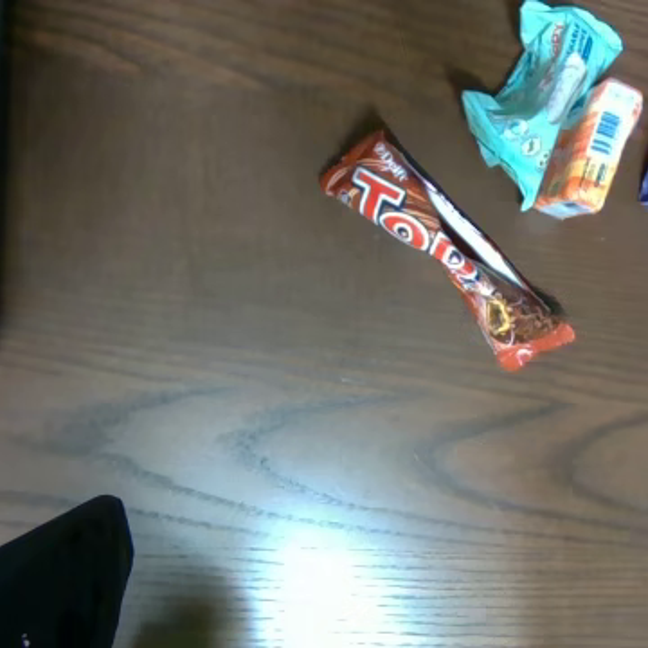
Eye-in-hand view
Tool tip moves 10 cm along its heading. Still short of the red chocolate bar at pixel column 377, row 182 afterwards? Return JSON.
=> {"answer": true}
